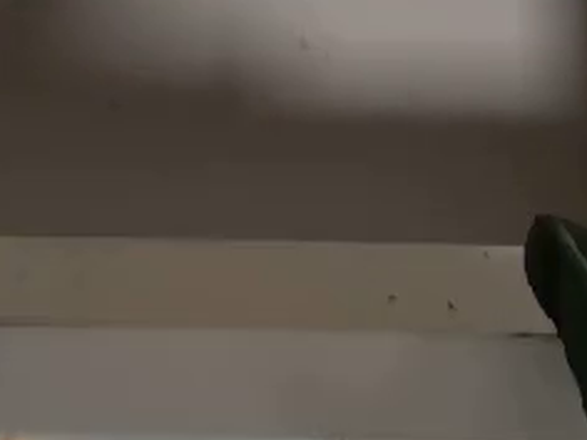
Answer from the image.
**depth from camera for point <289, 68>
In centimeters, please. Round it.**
30 cm

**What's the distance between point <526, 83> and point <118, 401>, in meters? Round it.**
0.23 m

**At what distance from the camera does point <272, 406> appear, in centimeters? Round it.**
12 cm

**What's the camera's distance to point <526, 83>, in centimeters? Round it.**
31 cm

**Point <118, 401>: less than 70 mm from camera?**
no

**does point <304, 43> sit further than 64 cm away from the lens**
no

